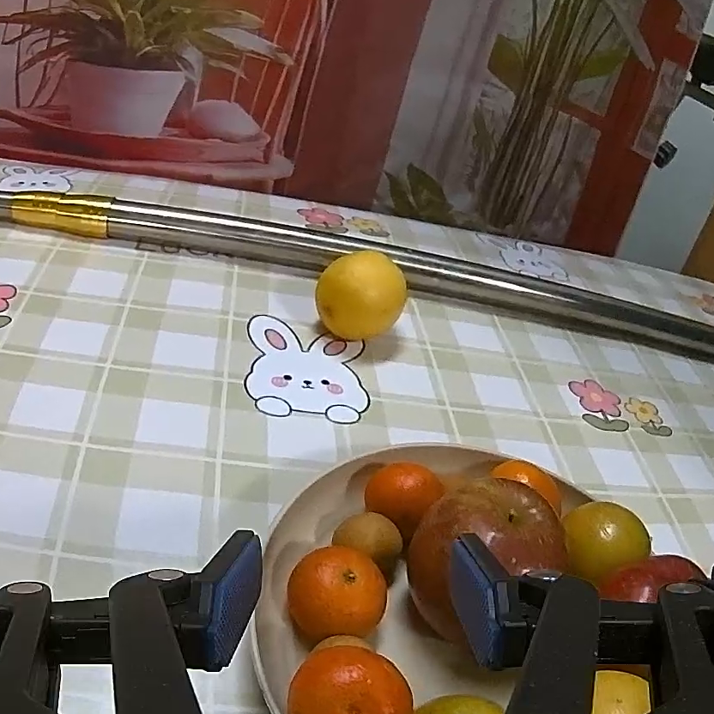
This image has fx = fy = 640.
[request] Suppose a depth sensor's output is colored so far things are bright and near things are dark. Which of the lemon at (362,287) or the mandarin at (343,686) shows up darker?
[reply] the mandarin
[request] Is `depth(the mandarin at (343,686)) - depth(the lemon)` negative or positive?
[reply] negative
